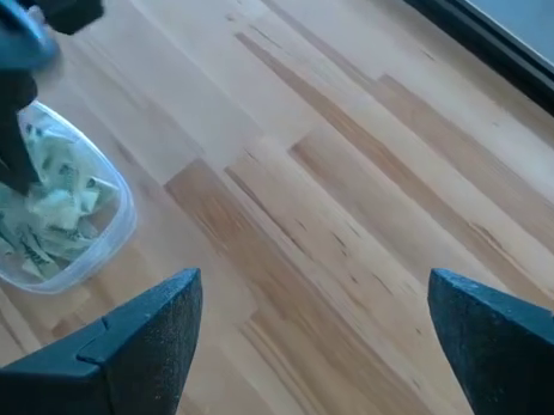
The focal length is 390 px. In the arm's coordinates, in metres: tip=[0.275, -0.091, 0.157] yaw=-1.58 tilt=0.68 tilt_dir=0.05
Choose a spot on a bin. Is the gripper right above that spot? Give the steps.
Bin: at (103, 235)
Spot straight below the gripper: (311, 319)
Error right in the picture: about -0.150 m
Error up in the picture: about 0.057 m
Picture right, in the arm's axes = (cos(yaw), sin(yaw)) = (cos(-1.58), sin(-1.58)) = (-0.009, -1.000)
Picture up, in the arm's axes = (-sin(yaw), cos(yaw)) = (1.000, -0.009)
Move = error right * picture right + error up * picture up = -0.150 * (-0.009, -1.000) + 0.057 * (1.000, -0.009) = (0.058, 0.149) m
Goal = tip + move = (0.275, -0.091) + (0.058, 0.149) = (0.333, 0.058) m
Length of the move = sqrt(0.058^2 + 0.149^2) = 0.160 m
Lined up (within 0.02 m)? 0.160 >= 0.02, so no
